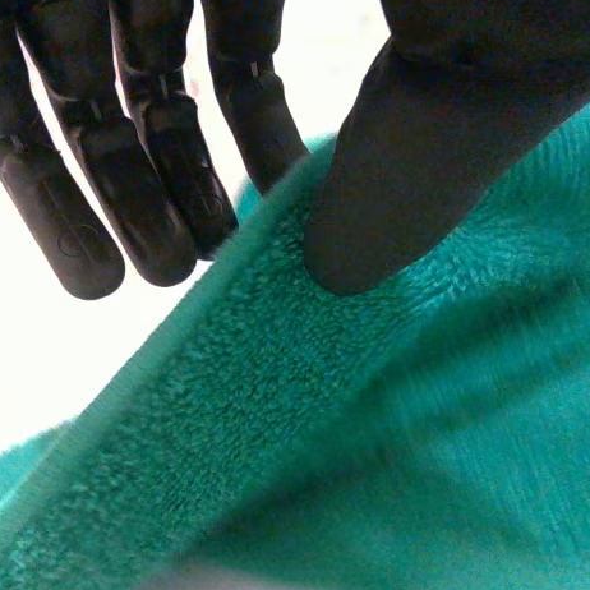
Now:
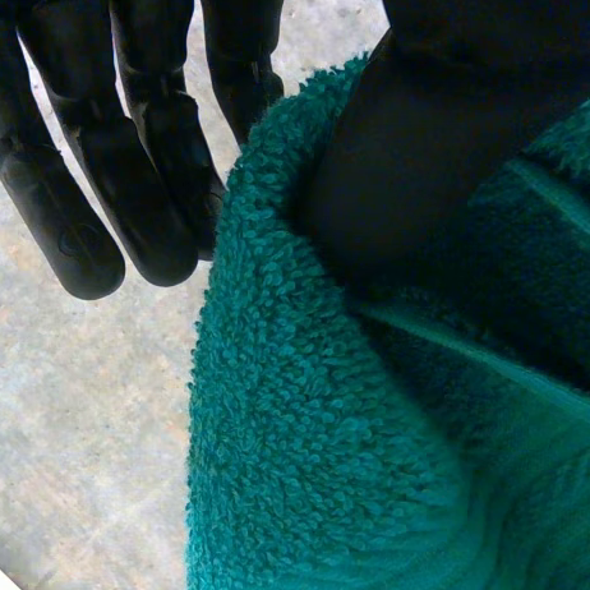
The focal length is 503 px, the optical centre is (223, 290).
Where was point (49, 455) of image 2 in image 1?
out of view
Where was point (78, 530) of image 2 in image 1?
out of view
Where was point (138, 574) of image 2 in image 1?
out of view
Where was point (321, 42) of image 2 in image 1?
out of view
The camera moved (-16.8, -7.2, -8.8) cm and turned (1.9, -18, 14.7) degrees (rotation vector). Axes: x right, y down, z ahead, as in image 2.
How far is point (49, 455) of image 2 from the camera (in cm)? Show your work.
Match in image 1: out of view, so can't triangulate
Depth by eye ≈ 59.6 cm
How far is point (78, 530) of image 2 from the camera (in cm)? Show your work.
Match in image 1: out of view, so can't triangulate
Depth by eye ≈ 60.0 cm
